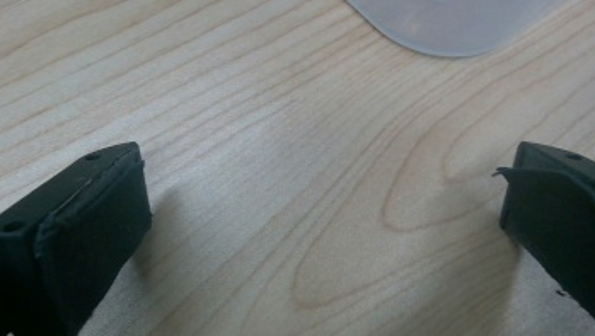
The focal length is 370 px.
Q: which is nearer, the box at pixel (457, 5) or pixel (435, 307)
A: pixel (435, 307)
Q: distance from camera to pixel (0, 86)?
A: approximately 11.0cm
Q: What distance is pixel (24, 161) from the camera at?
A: approximately 10.2cm
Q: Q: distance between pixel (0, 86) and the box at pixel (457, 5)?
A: approximately 14.8cm
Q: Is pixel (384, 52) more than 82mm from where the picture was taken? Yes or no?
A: yes
